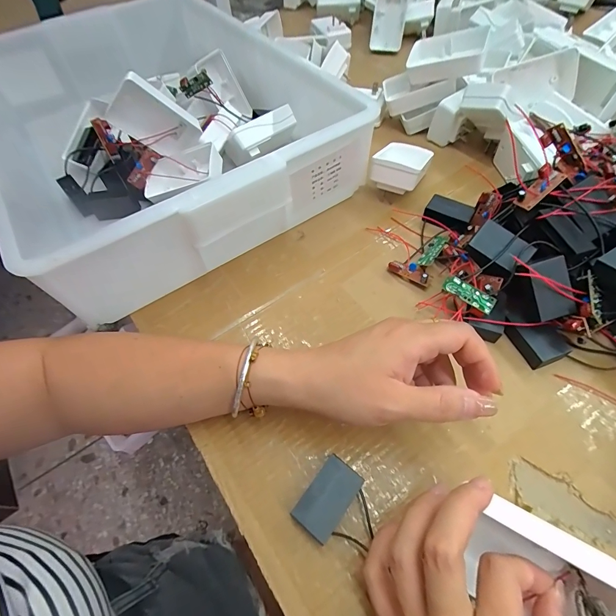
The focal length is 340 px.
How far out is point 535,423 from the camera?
26.0 cm

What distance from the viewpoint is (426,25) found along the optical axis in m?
0.638

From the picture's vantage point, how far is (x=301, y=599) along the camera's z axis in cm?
20.9

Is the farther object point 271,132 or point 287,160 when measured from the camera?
point 271,132

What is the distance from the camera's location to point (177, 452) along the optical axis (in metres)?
1.005

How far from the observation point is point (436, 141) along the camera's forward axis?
0.464 meters

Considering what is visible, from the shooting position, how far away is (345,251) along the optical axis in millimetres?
361

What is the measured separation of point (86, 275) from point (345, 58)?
17.67 inches

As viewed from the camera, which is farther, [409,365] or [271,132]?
[271,132]

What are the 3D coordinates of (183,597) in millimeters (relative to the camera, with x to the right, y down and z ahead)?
(-121, 282, 328)

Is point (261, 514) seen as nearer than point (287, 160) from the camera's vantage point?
Yes

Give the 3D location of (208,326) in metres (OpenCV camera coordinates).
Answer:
(-0.095, 0.018, 0.321)

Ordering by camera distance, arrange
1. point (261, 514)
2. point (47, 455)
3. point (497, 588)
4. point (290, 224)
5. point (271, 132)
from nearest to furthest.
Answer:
point (497, 588)
point (261, 514)
point (290, 224)
point (271, 132)
point (47, 455)

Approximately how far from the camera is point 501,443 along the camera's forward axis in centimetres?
25.3

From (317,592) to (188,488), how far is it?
0.887 metres

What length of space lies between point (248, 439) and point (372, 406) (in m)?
0.119

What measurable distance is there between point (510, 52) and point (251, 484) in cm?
64.9

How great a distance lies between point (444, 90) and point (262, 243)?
0.310 meters

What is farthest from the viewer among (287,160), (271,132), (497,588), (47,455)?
(47,455)

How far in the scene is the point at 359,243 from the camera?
0.367 metres

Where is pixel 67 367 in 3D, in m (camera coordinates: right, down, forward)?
(-0.180, 0.045, 0.253)

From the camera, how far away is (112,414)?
245 mm

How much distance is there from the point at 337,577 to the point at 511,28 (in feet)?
2.285
